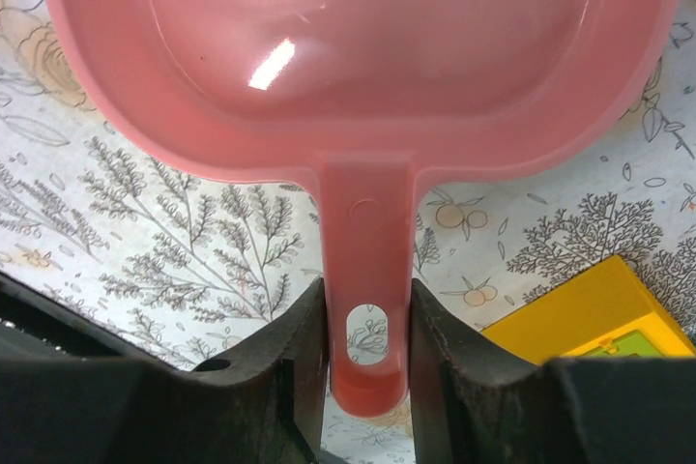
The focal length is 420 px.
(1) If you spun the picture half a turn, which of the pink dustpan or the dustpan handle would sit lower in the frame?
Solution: the pink dustpan
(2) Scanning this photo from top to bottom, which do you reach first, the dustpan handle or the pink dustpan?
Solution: the pink dustpan
